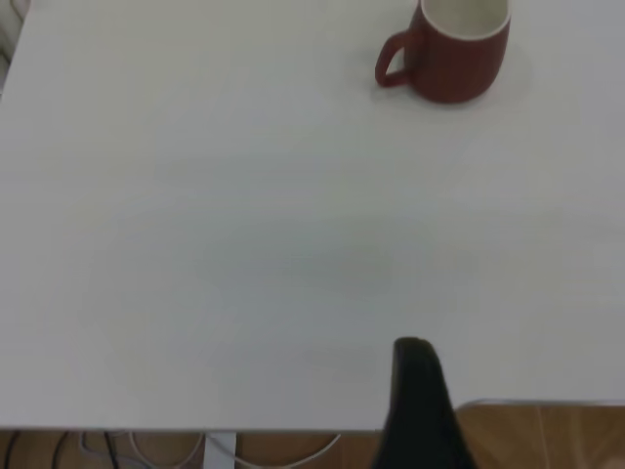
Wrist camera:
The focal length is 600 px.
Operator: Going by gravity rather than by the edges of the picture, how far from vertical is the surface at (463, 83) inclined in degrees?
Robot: around 0°
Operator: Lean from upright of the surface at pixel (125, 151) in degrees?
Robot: around 90°
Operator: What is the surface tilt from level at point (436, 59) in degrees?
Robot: around 88°
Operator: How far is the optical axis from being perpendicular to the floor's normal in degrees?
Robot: around 65°
